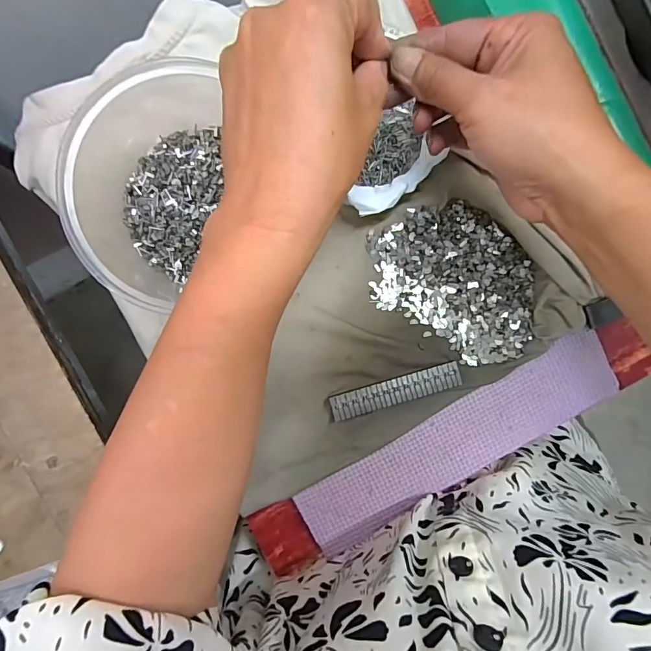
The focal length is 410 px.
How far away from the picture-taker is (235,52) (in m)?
0.164

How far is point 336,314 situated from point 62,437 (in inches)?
8.06

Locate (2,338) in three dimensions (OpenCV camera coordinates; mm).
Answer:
(-213, 9, 271)

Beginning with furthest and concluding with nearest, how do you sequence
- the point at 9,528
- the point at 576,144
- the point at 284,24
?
the point at 9,528
the point at 576,144
the point at 284,24

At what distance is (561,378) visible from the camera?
12.81 inches

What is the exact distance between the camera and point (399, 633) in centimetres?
18.3

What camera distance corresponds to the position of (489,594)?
0.207 metres

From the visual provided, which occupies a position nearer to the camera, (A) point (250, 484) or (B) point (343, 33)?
(B) point (343, 33)

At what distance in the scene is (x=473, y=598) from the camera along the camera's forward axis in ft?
0.673

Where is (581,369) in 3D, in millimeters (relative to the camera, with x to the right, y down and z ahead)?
(203, 35, 326)

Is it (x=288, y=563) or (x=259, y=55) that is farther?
(x=288, y=563)

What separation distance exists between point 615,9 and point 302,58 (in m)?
0.241

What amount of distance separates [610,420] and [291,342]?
1388 mm

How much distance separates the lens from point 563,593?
19.1 centimetres

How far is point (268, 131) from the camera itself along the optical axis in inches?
6.18

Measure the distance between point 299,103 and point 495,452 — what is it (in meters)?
0.288

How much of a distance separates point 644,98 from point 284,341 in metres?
0.284

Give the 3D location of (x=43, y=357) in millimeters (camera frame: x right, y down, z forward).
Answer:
(-186, 21, 272)

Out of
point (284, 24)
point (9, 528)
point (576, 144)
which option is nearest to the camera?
point (284, 24)

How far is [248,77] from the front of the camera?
160mm

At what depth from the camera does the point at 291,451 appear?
0.309 metres

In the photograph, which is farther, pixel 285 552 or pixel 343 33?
pixel 285 552

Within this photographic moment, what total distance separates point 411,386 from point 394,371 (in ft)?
0.056
